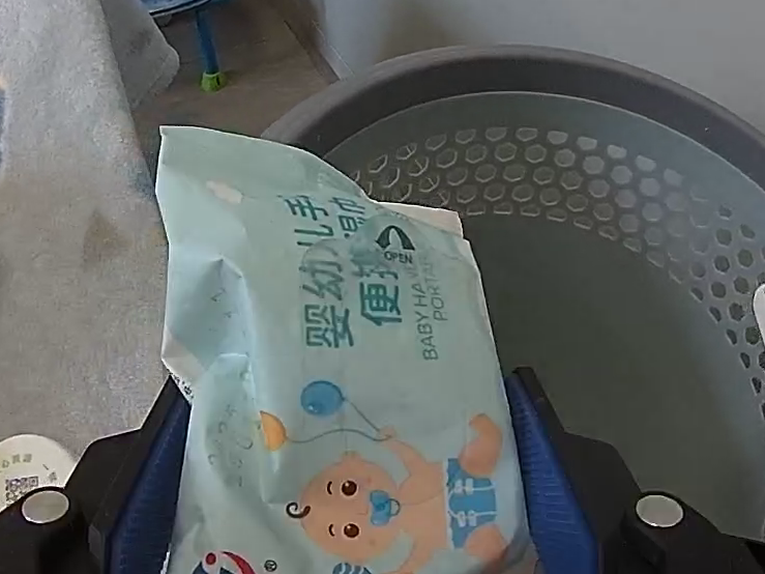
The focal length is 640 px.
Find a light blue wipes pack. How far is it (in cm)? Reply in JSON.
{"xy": [351, 553], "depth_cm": 8.5}
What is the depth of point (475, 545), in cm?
9.0
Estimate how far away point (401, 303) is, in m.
0.104
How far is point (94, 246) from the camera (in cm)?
21.2
